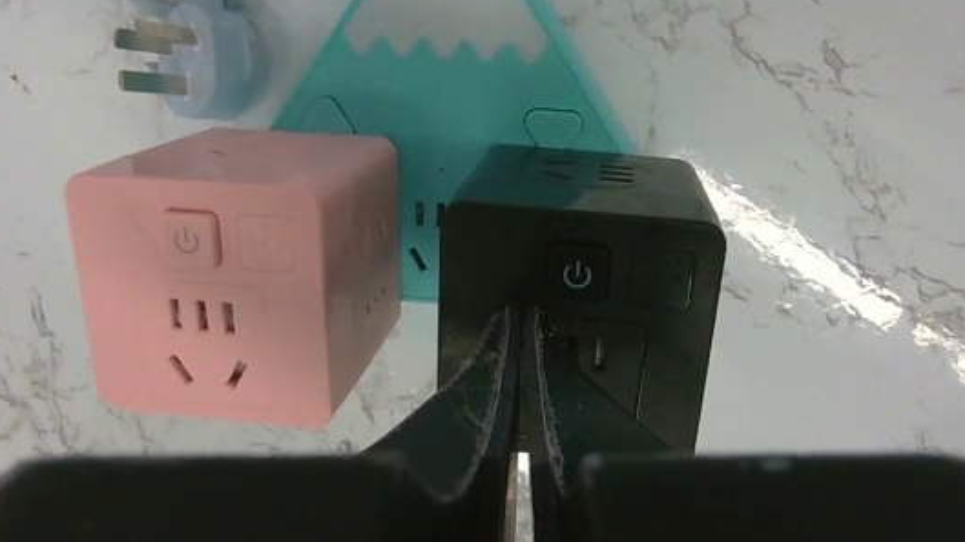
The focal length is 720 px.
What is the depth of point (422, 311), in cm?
24.8
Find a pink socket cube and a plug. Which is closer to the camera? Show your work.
Pink socket cube: pixel (236, 249), depth ≈ 15.9 cm
Plug: pixel (203, 44), depth ≈ 22.1 cm
Compare the depths: 15.9 < 22.1
Closer to the camera: pink socket cube
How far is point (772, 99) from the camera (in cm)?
23.2
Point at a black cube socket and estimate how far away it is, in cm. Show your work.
Location: (601, 239)
Endpoints: (441, 267), (715, 310)
Apparent size = √((715 − 441)² + (310 − 267)²) = 277 px
True size ≈ 5.7 cm
Distance = focal length × true size / apparent size = 720 × 5.7 / 277 = 14.8 cm
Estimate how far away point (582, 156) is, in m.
0.222
